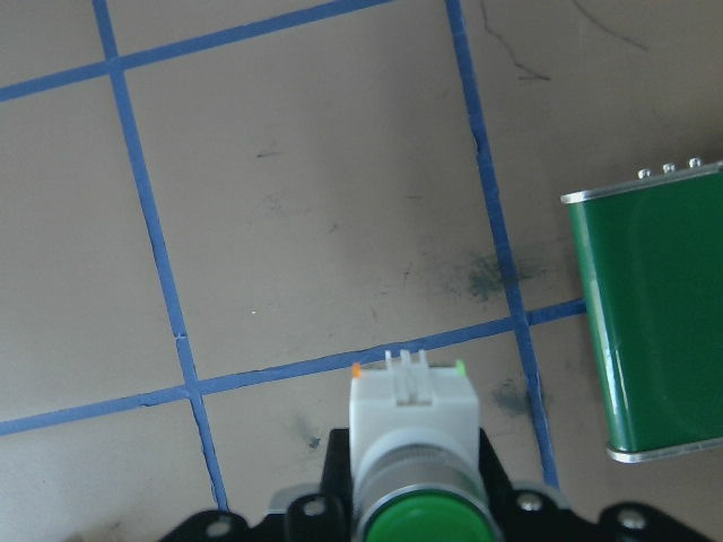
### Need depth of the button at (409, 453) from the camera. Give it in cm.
12.8

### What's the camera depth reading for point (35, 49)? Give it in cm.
37.4

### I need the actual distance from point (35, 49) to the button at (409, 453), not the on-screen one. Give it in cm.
40.6

